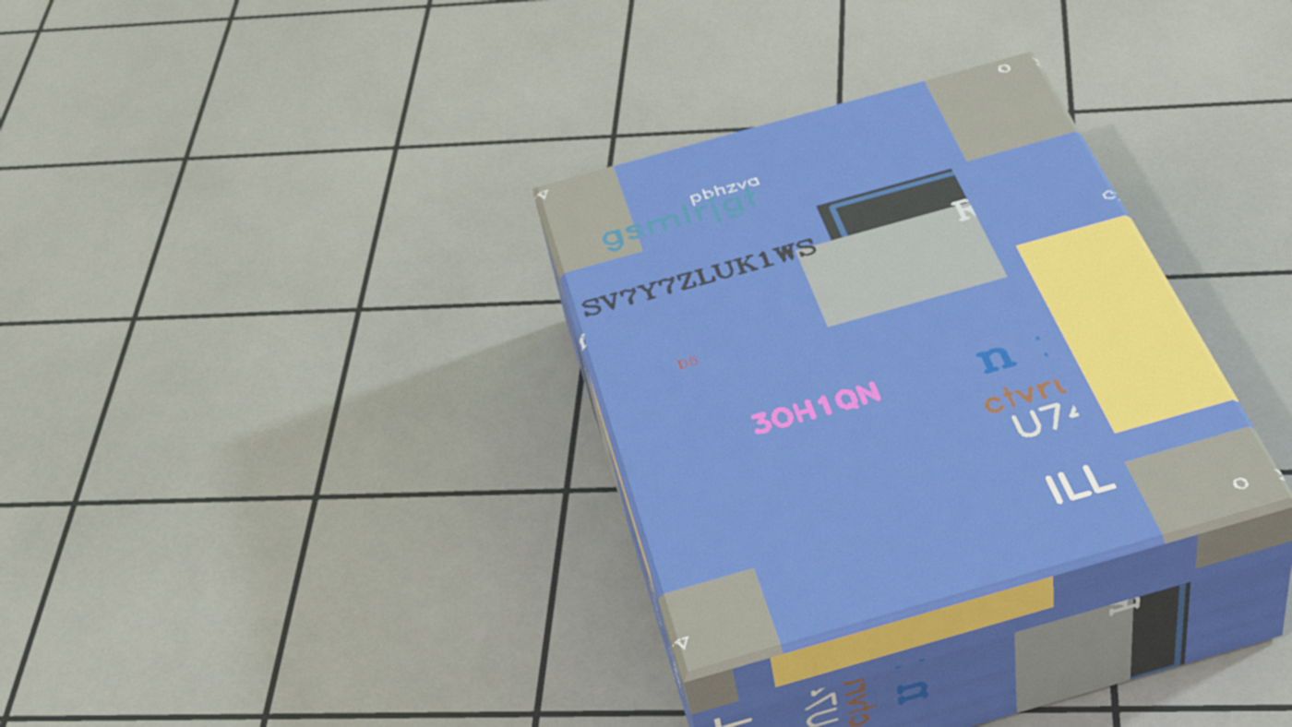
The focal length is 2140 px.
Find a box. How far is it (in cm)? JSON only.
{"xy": [911, 415], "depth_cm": 26.2}
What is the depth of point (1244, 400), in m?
0.292
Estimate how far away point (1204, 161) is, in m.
0.323
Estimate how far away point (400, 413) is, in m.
0.313
